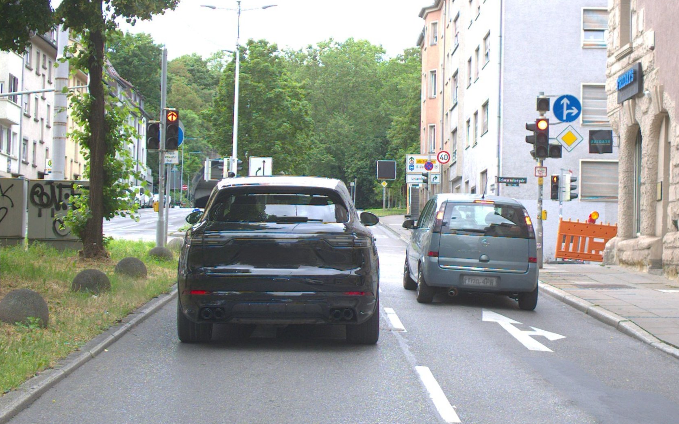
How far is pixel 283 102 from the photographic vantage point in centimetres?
7406

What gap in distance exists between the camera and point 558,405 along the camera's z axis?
421 inches

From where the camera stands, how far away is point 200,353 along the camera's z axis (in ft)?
42.4

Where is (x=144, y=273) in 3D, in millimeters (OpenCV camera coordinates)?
(-2865, 906, 20428)

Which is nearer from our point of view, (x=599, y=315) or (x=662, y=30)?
(x=599, y=315)

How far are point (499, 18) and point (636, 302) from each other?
119 ft

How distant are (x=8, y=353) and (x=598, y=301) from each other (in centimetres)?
1134

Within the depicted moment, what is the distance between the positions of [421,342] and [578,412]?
13.3 feet

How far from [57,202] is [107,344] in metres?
13.0

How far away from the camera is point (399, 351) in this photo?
44.5 feet

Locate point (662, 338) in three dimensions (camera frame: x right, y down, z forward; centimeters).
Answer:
(379, 148, 1636)

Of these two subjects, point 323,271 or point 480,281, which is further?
point 480,281

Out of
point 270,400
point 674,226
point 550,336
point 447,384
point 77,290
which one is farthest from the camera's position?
point 674,226

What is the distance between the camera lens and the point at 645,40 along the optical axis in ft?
98.0

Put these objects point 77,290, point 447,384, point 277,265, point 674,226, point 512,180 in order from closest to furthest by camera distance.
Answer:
point 447,384 → point 277,265 → point 77,290 → point 674,226 → point 512,180

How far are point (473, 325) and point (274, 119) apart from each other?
5809 centimetres

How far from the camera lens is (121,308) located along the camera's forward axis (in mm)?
15768

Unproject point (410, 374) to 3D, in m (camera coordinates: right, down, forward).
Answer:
(0.60, 1.36, 11.76)

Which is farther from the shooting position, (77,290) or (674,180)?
(674,180)

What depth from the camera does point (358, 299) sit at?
497 inches

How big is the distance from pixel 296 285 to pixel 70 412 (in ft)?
11.9

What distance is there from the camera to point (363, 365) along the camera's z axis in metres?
12.2

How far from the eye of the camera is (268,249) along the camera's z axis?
12.8 metres
